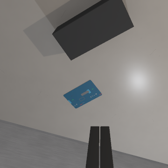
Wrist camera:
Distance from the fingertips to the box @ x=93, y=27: 10 inches.
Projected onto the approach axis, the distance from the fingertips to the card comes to 12 inches.
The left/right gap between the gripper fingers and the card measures 2 inches left.
